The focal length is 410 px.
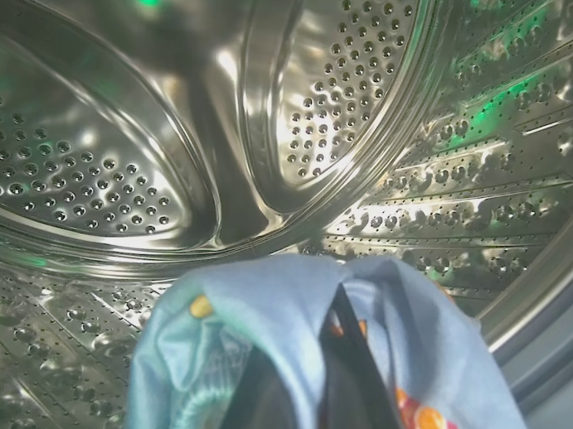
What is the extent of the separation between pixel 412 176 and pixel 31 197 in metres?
0.345

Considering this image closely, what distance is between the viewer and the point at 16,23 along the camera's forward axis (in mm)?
283

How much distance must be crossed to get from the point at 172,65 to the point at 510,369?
0.992 ft

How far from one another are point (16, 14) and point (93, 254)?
21.6cm

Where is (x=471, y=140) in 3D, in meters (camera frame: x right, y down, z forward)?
(0.161, -0.065, 0.347)

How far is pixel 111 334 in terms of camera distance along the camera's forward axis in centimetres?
34.5

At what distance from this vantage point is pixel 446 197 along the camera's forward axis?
352 mm

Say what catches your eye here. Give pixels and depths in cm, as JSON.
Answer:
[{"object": "steel drum", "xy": [40, 136], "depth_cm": 34.3}]

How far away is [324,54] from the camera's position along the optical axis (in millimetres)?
374

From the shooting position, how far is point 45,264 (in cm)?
38.1

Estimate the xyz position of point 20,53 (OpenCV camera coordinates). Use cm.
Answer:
(-18.4, -11.1, 29.7)

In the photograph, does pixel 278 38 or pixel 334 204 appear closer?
pixel 278 38

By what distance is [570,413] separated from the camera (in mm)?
141

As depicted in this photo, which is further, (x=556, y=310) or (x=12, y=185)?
(x=12, y=185)

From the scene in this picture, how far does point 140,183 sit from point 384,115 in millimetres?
247

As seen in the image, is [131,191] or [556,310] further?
[131,191]

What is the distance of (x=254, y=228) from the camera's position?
1.482 ft

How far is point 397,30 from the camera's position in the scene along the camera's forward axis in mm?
382
